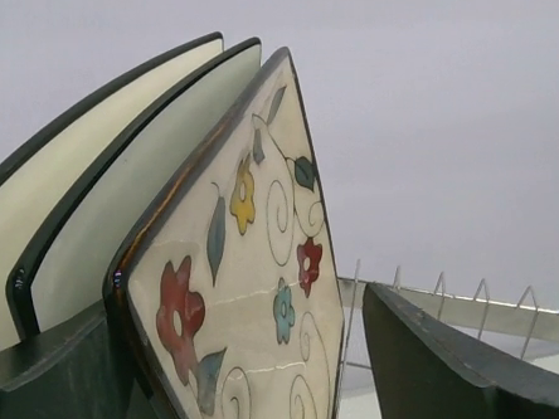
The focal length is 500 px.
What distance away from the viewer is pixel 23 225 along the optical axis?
0.428ft

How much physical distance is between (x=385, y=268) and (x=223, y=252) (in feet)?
1.549

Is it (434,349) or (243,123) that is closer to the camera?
(434,349)

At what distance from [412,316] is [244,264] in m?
0.103

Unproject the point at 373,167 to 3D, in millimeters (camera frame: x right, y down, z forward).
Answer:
(102, -45, 548)

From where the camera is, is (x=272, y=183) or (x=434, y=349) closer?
(x=434, y=349)

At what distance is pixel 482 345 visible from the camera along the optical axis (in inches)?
3.82

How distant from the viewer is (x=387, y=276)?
63.5 cm

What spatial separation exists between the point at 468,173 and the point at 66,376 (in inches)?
22.01

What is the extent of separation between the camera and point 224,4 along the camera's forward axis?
0.433 meters

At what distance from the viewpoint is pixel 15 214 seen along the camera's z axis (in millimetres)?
130

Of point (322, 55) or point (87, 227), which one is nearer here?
point (87, 227)

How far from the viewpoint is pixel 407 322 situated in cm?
11.3

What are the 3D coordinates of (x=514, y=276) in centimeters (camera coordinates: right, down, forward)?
(32.5, 9.3, 69.3)

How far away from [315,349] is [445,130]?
0.335m

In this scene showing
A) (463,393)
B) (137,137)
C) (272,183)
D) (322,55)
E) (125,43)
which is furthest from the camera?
(322,55)

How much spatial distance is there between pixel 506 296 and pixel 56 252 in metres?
0.713

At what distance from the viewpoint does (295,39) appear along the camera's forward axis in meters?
0.463

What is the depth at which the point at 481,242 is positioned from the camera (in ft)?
2.109

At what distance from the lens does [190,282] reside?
15.5 cm

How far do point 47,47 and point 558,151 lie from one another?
0.559 metres

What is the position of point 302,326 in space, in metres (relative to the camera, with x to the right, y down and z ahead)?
(0.014, 0.069, 0.288)

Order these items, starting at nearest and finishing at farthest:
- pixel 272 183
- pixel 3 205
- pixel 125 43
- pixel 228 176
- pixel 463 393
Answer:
1. pixel 463 393
2. pixel 3 205
3. pixel 228 176
4. pixel 272 183
5. pixel 125 43
